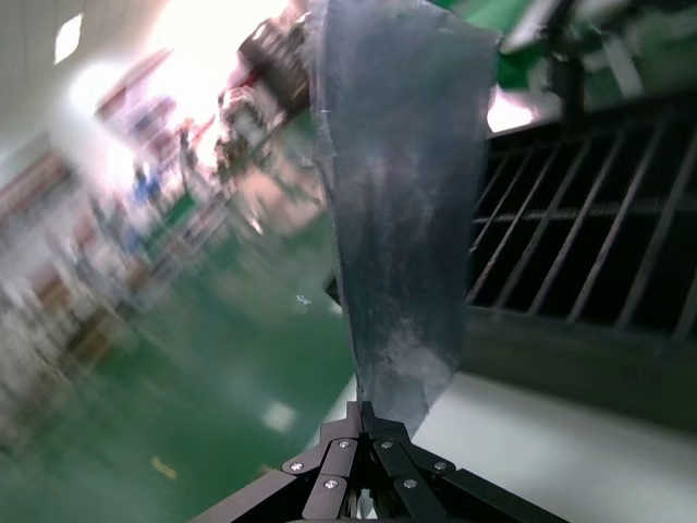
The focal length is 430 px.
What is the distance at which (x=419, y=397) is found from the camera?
0.176 metres

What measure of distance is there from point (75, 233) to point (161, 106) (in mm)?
2073

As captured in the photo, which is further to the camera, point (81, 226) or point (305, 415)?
point (81, 226)

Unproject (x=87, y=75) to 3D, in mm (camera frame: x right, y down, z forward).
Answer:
(-3435, -2447, 5630)

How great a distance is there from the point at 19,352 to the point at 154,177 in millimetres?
2589

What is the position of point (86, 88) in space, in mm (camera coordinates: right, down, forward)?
(-3454, -2275, 5638)

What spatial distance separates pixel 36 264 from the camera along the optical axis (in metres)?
5.134

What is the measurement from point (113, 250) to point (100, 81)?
2348mm

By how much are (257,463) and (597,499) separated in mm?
1920

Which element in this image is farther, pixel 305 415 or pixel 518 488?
pixel 305 415

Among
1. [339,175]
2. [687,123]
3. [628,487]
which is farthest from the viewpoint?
[687,123]

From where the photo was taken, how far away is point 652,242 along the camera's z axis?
0.334 m

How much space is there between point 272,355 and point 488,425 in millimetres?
2304

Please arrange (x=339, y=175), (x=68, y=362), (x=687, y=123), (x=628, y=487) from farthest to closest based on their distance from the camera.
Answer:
(x=68, y=362) → (x=687, y=123) → (x=628, y=487) → (x=339, y=175)

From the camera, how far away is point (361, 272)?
16.1cm

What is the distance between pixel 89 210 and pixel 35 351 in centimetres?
178.6

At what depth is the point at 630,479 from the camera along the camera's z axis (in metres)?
0.279

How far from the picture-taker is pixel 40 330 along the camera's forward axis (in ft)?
16.236

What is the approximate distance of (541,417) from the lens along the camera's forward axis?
37.0 centimetres

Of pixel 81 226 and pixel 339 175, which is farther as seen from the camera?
pixel 81 226

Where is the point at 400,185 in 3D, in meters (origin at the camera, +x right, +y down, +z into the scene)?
(0.021, -0.029, 0.168)

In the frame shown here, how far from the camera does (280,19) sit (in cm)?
636.4

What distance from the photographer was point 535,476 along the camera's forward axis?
330mm
